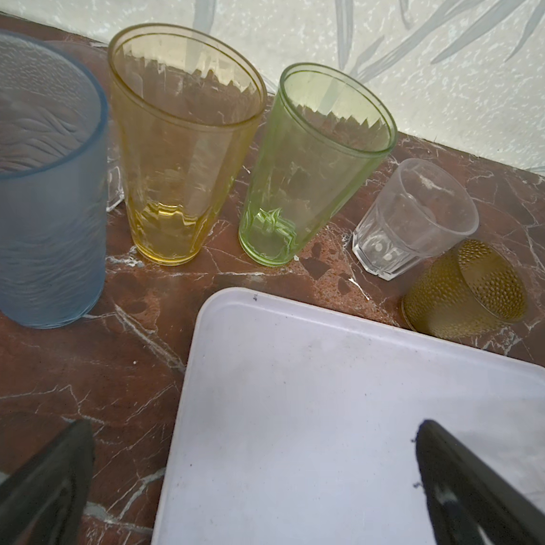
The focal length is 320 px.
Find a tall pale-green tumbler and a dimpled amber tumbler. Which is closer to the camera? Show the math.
Tall pale-green tumbler: at (308, 173), depth ≈ 20.1 cm
Dimpled amber tumbler: at (467, 298), depth ≈ 25.2 cm
Comparison: 20.1 < 25.2
Answer: tall pale-green tumbler
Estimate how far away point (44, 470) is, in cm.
7.5
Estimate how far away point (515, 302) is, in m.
0.270
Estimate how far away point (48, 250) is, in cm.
14.3
